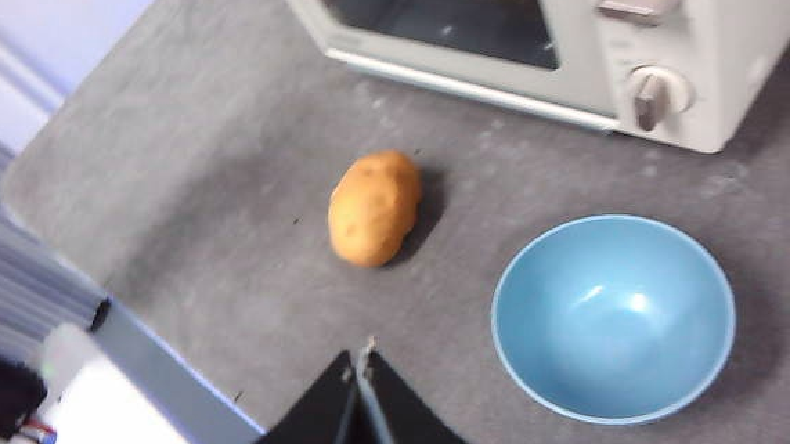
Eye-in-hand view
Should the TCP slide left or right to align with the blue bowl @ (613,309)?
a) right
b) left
a)
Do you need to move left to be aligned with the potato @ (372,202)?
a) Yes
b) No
b)
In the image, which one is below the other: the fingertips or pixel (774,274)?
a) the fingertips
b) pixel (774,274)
a)
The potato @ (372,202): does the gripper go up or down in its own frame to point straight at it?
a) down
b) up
a)
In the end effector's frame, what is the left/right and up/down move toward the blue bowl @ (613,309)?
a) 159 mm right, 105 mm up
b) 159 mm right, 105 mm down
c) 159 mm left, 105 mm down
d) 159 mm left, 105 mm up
b)
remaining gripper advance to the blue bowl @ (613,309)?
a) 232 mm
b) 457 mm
a)
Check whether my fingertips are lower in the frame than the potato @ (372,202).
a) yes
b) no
a)
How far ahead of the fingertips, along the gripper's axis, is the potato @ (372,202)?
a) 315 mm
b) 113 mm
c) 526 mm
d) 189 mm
a)
